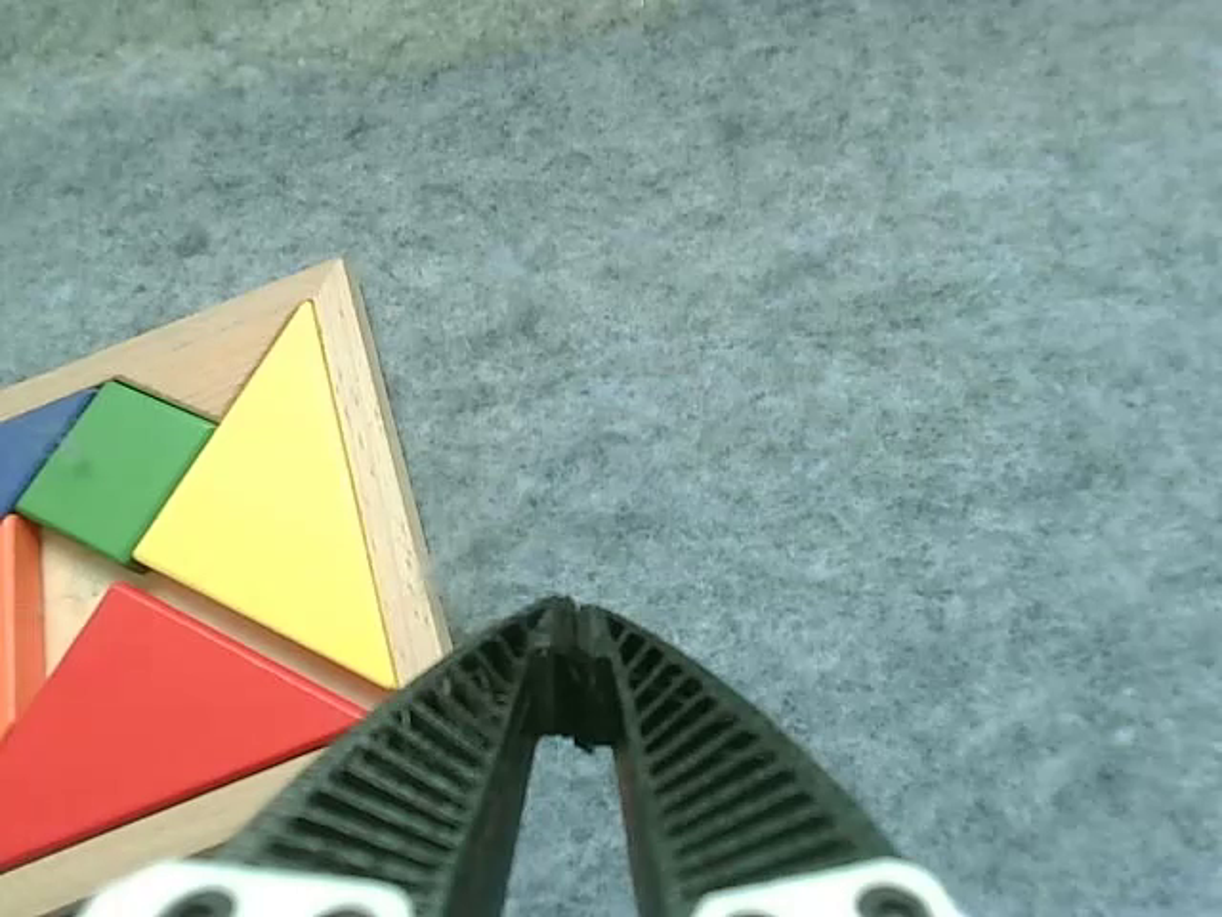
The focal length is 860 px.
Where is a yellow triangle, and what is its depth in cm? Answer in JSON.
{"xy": [260, 530], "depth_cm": 17.7}
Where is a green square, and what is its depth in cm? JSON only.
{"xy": [104, 486], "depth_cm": 18.7}
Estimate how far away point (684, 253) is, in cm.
20.1
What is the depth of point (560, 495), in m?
0.179
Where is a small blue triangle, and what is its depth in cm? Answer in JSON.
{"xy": [35, 430], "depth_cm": 19.7}
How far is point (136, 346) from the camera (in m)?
0.204
